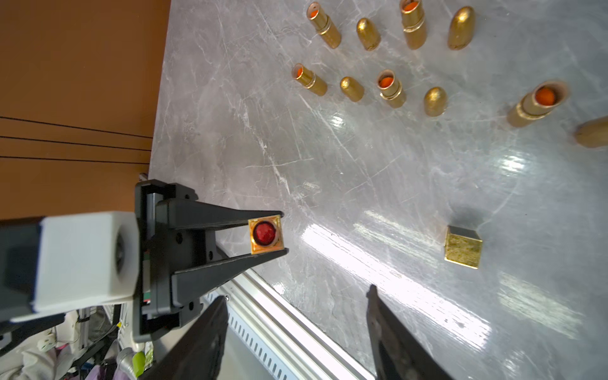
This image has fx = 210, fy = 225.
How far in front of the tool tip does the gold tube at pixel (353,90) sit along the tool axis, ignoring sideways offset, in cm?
Roughly 19.8 cm.

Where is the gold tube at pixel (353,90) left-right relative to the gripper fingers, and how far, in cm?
6.1 cm right.

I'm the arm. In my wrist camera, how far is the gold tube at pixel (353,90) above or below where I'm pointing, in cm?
7.0 cm up.

